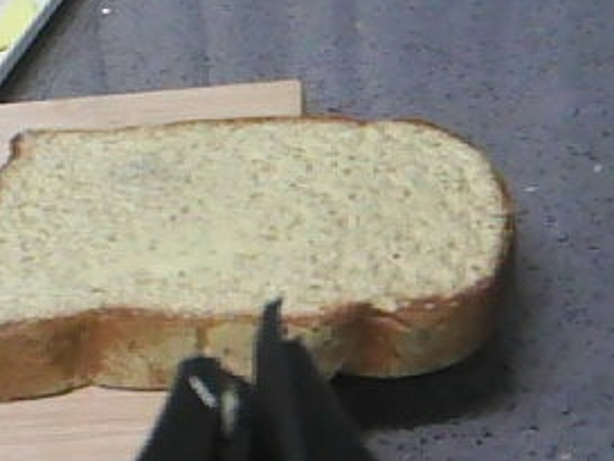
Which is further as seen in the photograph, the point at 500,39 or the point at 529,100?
the point at 500,39

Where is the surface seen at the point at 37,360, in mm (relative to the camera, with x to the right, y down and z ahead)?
(-60, 29, 247)

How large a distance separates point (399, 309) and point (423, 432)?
0.032 m

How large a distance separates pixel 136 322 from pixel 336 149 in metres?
0.092

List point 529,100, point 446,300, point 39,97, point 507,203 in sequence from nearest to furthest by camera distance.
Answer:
point 446,300 < point 507,203 < point 529,100 < point 39,97

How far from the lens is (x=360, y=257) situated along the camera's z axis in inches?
10.21

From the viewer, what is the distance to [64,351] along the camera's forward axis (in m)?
0.247

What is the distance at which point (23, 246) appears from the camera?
27.8 centimetres

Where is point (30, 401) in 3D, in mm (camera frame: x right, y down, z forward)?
(-63, 39, 251)

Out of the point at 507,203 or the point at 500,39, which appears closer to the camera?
the point at 507,203

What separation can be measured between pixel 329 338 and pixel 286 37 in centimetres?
29.1

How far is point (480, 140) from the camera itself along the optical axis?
15.39 inches

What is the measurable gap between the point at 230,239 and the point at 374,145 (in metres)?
0.062

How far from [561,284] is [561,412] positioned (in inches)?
2.17

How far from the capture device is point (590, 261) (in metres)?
0.315

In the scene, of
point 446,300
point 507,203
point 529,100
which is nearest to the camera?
point 446,300

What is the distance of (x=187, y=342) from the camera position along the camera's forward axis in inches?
9.57

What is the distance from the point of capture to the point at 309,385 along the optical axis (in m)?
0.104

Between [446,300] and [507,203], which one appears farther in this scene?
[507,203]

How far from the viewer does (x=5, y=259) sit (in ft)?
0.889

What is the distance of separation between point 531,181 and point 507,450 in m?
0.131

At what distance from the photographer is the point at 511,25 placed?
1.620 ft

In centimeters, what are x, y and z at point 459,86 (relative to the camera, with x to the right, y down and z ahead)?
(6.0, -5.7, 43.7)
